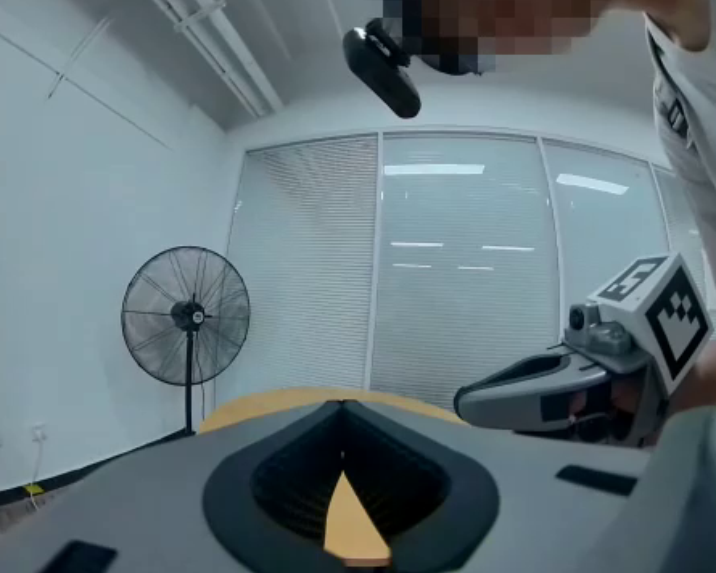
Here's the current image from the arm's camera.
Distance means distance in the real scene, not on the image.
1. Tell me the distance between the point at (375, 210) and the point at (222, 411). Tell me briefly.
My estimate is 1.38 m.
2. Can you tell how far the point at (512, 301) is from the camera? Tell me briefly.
It's about 1.32 m away.
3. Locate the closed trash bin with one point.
I can't find the closed trash bin in this picture.
